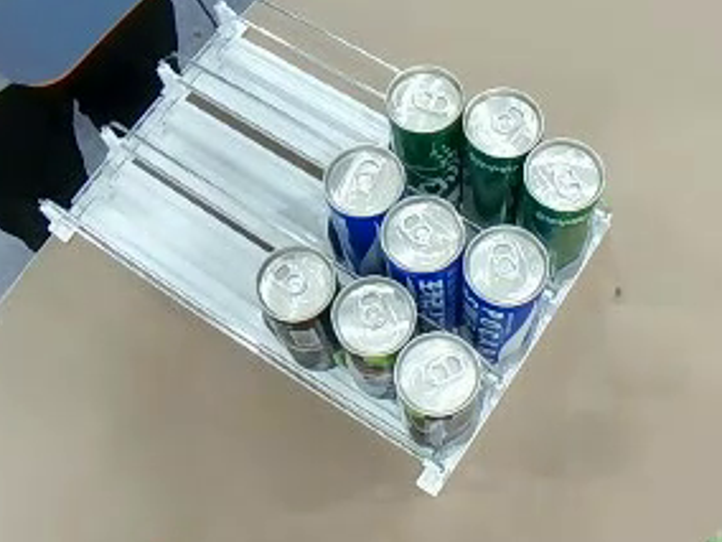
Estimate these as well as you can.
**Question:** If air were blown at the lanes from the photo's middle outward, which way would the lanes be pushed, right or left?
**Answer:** left

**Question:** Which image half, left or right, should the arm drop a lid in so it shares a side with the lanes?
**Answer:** left

